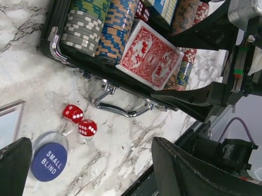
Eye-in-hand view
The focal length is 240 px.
Question: What distance along the pointing axis separates the jaws from the blue button @ (49, 162)?
1: 36 mm 2: 25 mm 3: 17 mm 4: 53 mm
Answer: 4

Question: Is the blue button @ (49, 162) left or right of the gripper, and by how much?
1: right: 56 mm 2: left: 56 mm
Answer: 2

